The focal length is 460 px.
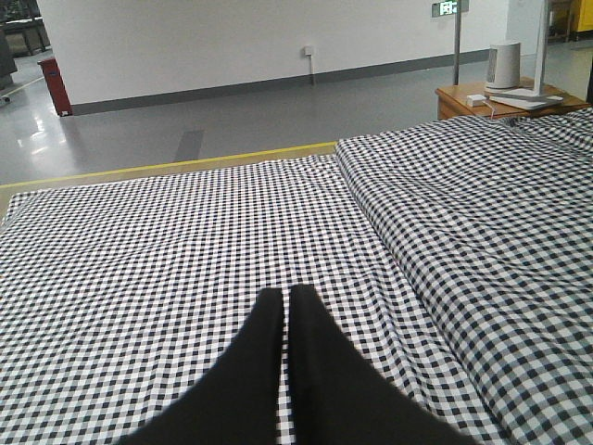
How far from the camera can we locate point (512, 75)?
183.2 centimetres

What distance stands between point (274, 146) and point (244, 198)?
1.942m

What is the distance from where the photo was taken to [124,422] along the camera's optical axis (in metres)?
0.635

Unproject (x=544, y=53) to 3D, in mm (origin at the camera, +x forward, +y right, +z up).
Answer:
(1637, 912, 529)

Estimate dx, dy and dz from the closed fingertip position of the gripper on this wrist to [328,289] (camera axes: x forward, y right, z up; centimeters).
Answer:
(72.5, 7.8, -12.9)

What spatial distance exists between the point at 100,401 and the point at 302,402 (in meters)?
0.692

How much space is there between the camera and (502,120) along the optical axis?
1.353 m

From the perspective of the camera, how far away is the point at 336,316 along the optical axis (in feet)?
2.554

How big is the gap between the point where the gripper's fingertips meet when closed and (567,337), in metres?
0.589

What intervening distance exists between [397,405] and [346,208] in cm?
106.4

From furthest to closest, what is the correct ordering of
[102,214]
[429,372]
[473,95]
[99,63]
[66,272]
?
[99,63]
[473,95]
[102,214]
[66,272]
[429,372]

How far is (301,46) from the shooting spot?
4.545 metres

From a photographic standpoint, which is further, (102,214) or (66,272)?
(102,214)

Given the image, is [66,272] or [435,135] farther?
[435,135]

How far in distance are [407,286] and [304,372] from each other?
774 millimetres

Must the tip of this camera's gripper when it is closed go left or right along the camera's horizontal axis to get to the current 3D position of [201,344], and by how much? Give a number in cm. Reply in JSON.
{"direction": "left", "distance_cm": 13.8}

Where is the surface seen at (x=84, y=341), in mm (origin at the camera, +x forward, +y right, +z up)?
(793, -344, -237)

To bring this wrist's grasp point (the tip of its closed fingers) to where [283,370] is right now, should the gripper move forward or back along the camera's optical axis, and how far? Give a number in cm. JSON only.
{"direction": "back", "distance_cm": 2.6}

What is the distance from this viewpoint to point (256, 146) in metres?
3.195

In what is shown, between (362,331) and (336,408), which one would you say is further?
(362,331)

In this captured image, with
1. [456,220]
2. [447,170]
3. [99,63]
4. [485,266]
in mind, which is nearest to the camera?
[485,266]

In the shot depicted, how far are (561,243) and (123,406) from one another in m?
0.717

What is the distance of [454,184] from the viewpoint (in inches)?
40.94

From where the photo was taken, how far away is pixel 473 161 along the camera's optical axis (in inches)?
43.25

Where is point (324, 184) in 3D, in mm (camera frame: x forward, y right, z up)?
(1270, 107, 53)

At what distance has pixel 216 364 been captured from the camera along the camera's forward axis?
80 millimetres

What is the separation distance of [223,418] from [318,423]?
1.3 cm
